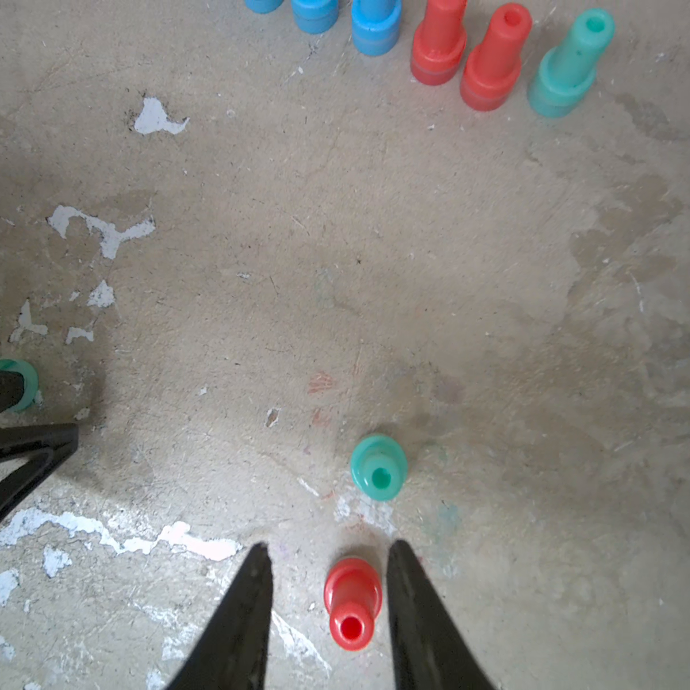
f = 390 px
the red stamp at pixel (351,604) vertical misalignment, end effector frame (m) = down 0.065
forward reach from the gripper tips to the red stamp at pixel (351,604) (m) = 0.031
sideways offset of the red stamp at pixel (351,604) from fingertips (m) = right 0.009
